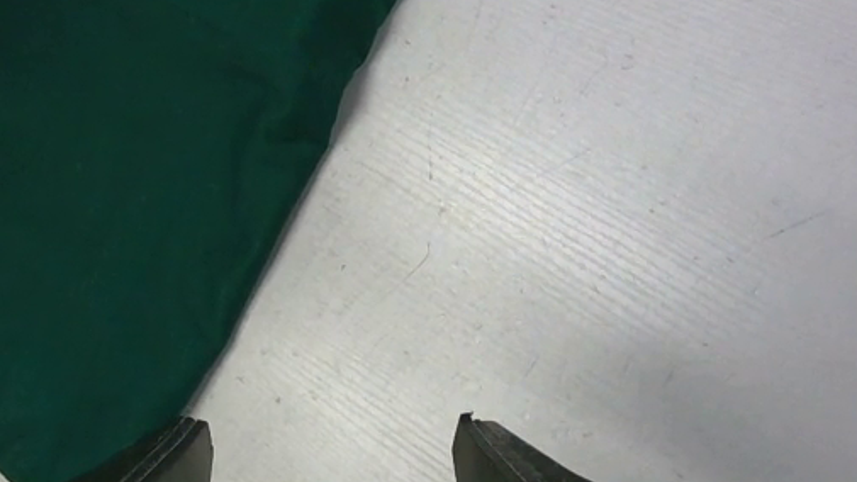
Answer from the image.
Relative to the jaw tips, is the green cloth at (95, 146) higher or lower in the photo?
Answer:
In the photo, the green cloth at (95, 146) appears higher than the jaw tips.
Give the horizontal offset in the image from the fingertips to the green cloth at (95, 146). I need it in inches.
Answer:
It's 5.2 inches left.
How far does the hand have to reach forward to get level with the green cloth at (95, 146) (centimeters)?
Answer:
24.9 centimeters or so.
